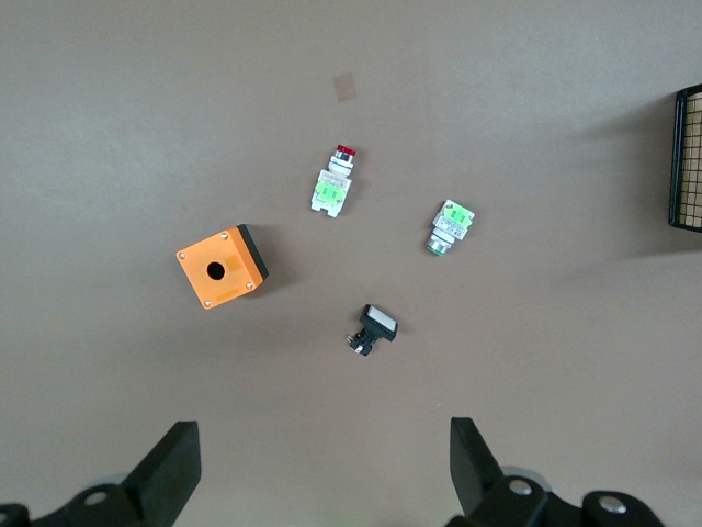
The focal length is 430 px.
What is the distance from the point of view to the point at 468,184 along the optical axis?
0.521m

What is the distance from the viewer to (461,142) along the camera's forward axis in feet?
1.674

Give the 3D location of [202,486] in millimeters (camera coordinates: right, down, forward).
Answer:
(-235, 337, 651)

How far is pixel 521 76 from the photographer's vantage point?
0.489 meters

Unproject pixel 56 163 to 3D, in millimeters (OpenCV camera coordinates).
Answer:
(-386, -136, 546)

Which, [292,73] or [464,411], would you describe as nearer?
[292,73]

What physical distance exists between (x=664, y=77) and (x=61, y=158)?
738 mm

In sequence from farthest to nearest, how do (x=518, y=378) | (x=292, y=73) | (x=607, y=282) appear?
(x=518, y=378)
(x=607, y=282)
(x=292, y=73)

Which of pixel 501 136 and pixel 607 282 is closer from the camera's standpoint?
pixel 501 136

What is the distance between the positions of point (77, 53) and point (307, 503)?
0.689 m

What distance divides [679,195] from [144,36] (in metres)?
0.667

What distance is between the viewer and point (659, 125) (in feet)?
1.616

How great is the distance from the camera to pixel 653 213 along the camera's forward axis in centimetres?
51.6

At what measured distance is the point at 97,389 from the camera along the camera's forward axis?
621 millimetres

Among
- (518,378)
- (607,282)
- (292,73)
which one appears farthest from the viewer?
(518,378)

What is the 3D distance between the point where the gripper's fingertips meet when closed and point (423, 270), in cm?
40.3

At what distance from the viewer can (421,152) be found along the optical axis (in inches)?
20.31

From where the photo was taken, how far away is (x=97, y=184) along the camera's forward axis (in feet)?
1.803

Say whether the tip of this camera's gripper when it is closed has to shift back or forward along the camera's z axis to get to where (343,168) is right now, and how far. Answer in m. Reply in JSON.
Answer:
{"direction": "forward", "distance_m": 0.339}

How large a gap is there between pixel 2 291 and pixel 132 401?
0.236 metres

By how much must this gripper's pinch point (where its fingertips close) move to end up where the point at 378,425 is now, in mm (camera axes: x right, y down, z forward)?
(45, 162, 443)

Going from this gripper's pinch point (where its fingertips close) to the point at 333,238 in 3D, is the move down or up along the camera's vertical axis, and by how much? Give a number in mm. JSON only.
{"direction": "up", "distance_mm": 100}

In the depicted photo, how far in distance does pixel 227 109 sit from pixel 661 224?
552 mm

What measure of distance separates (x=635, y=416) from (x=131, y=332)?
2.335 feet

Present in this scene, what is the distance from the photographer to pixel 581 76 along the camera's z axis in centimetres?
48.5

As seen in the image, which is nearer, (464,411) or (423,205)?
(423,205)

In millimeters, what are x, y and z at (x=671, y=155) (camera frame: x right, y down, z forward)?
(376, -134, 499)
